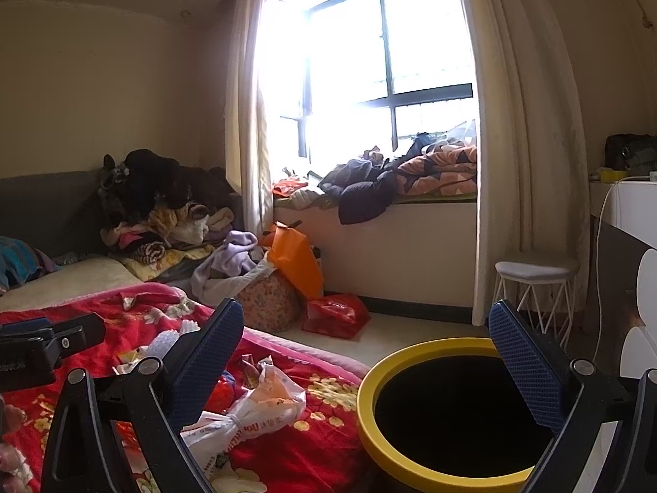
Would turning the camera left reduce the error in centring the laundry basket at (455, 439)?
=> No
If someone blew on the laundry basket at (455, 439) from the side facing the middle of the photo, which way would it drift in the image, right or left?
=> Right
